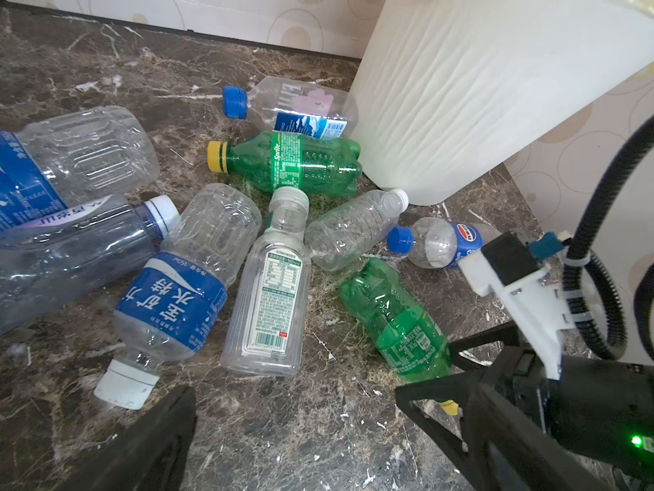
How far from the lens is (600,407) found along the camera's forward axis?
159mm

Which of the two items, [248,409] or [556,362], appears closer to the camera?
[556,362]

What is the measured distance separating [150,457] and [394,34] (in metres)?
0.346

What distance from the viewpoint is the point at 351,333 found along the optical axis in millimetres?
294

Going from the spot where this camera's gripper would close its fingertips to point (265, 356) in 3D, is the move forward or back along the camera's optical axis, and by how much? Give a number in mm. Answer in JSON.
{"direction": "forward", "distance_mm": 105}

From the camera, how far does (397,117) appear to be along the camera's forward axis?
0.309m

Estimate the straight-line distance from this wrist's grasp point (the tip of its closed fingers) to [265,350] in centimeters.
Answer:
11.7

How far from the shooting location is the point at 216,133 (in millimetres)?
325

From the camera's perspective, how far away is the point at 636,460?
0.147m

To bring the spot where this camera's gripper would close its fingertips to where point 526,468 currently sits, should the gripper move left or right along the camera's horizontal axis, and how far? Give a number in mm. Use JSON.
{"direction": "right", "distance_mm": 49}

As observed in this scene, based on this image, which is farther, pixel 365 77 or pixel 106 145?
pixel 365 77

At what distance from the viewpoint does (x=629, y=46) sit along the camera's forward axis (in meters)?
0.197

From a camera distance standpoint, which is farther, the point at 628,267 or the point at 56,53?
the point at 628,267

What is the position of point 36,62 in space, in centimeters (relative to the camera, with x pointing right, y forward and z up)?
(-28.8, 27.6, 17.0)

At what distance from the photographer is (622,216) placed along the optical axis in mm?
479

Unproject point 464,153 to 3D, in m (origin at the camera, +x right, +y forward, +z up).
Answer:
(0.155, 0.306, 0.097)

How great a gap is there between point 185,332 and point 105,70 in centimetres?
29.7

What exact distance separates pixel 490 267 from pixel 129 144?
0.294 m

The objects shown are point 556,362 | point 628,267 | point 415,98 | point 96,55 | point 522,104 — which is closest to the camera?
point 556,362

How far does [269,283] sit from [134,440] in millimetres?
150

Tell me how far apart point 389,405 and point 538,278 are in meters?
0.181

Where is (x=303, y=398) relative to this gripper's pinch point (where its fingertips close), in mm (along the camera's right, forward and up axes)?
(-21, 158, -80)

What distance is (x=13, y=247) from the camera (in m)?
0.175

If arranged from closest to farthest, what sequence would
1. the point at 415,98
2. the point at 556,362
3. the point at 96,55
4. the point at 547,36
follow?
1. the point at 556,362
2. the point at 547,36
3. the point at 415,98
4. the point at 96,55

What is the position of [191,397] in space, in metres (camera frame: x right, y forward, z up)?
(-0.046, 0.095, -0.049)

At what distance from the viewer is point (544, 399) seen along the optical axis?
0.545ft

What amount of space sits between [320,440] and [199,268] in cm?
17.6
